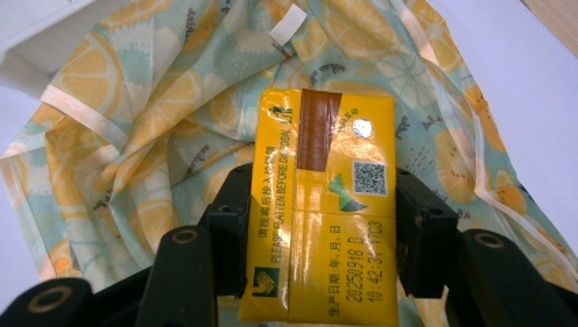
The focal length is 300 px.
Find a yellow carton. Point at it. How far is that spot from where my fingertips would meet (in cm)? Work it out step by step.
Where the fingertips would meet: pixel (312, 180), depth ≈ 11.2 cm
Yellow carton: pixel (322, 275), depth ≈ 7.4 cm
Forward = object depth - fingertip depth = 7.4 - 11.2 = -3.8 cm
Right of the fingertips ≈ 0.0 cm
Down from the fingertips ≈ 2.1 cm
Total distance = √(forward² + right² + down²) = √((-3.8)² + 0.0² + 2.1²) = 4.3 cm
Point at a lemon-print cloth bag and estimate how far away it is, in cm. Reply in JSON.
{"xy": [137, 135], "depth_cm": 13.6}
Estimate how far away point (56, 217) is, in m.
0.167
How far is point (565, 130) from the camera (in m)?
0.216
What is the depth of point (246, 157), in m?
0.185
